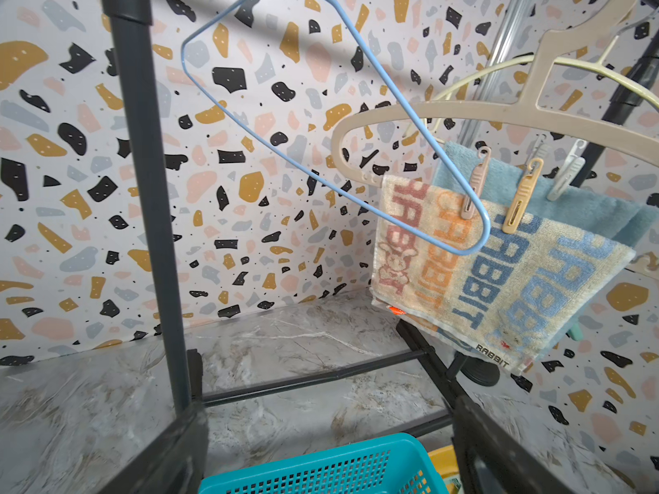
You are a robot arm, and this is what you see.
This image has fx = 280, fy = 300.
the orange clothespin seen at column 520, row 196 depth value - 0.326 m
pixel column 566, row 75 depth value - 0.636 m
pixel column 524, row 26 depth value - 0.692 m
pixel column 170, row 48 depth value - 0.414 m
pixel column 412, row 170 depth value - 0.801 m
pixel column 193, row 459 depth value - 0.081 m
estimated 3D distance, pixel column 193, row 459 to pixel column 170, row 48 - 0.509 m
